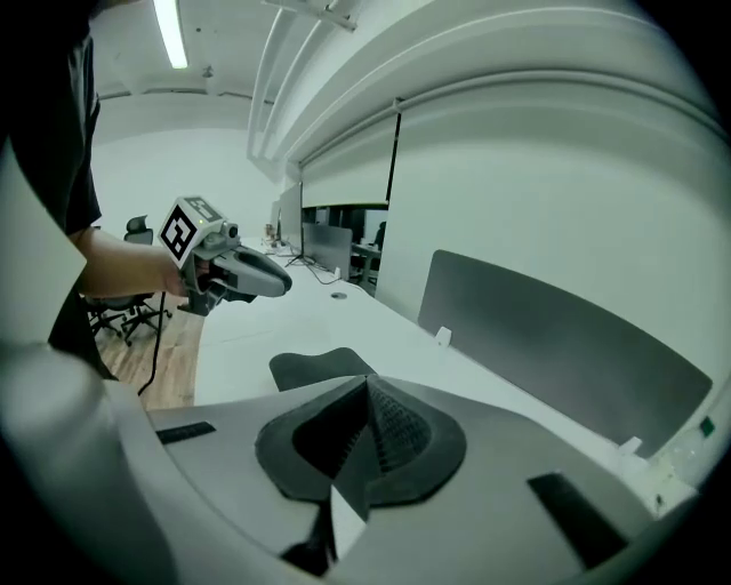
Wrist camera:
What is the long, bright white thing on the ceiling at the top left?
It is a ceiling light.
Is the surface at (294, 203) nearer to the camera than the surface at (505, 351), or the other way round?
The surface at (505, 351).
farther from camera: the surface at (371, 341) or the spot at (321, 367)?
The surface at (371, 341).
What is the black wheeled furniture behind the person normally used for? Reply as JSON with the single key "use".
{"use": "sitting on"}
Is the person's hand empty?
No, it's holding a device.
